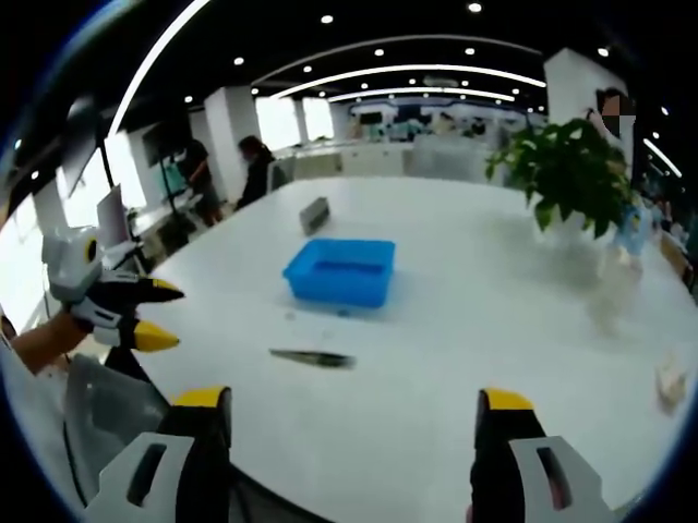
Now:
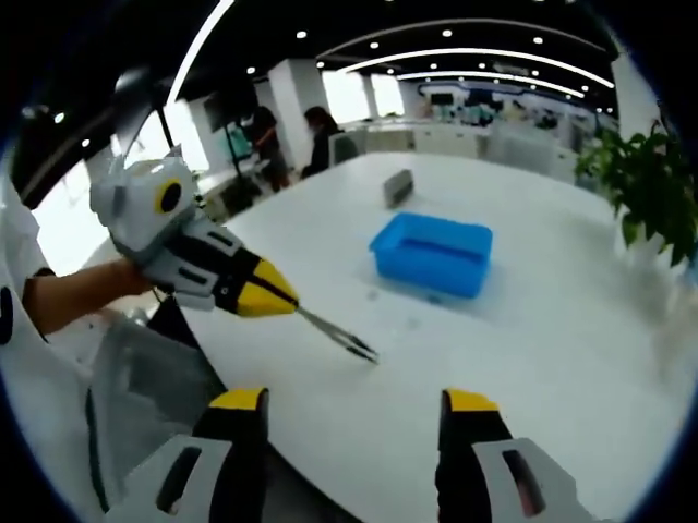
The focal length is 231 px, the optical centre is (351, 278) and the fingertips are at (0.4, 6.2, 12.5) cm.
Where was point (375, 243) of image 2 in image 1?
[289, 269]
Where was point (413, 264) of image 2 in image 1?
[324, 284]
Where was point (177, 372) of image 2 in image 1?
[133, 403]
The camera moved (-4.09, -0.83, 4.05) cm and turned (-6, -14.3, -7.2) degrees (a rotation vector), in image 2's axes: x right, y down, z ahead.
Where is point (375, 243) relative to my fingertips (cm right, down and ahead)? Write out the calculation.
Same point in image 1: (289, 269)
Lens distortion: too large to triangulate
Estimated depth ~ 34.0 cm
Right of the camera = (x - centre x) * depth / focal length = (375 - 351) * 34.0 / 231 = 3.5 cm
Down from the camera = (y - centre y) * depth / focal length = (243 - 278) * 34.0 / 231 = -5.2 cm
From the fingertips = (right, down, depth) - fingertips = (3.5, -5.2, 34.0) - (0.4, 6.2, 12.5) = (3.1, -11.4, 21.5) cm
Would closing now pinch that exact spot? no
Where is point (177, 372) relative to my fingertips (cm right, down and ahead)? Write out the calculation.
Same point in image 1: (133, 403)
Lens distortion: too large to triangulate
Estimated depth ~ 22.5 cm
Right of the camera ~ -23.3 cm
Down from the camera ~ 12.5 cm
From the fingertips = (right, down, depth) - fingertips = (-23.3, 12.5, 22.5) - (0.4, 6.2, 12.5) = (-23.7, 6.3, 10.0) cm
Would closing now pinch that exact spot? no
